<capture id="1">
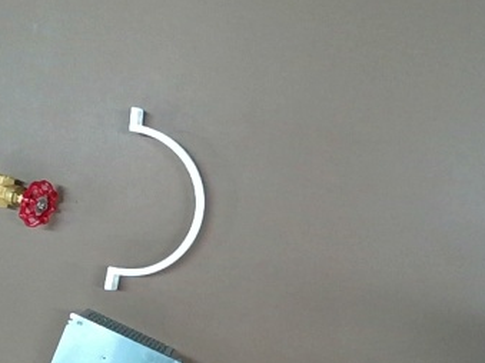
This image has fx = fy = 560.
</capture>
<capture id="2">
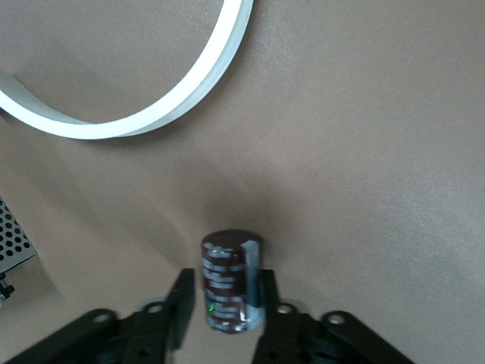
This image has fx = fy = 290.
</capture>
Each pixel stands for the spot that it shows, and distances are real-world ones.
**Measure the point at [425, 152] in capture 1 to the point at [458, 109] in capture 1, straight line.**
55 millimetres.

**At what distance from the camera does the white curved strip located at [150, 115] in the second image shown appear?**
136 millimetres.

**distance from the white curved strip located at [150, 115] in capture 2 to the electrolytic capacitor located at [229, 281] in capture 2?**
88 millimetres.

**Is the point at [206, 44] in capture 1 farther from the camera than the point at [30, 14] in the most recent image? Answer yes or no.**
Yes.

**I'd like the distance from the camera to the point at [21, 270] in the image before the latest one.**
616 millimetres.

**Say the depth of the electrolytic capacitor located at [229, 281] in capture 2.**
144 millimetres.

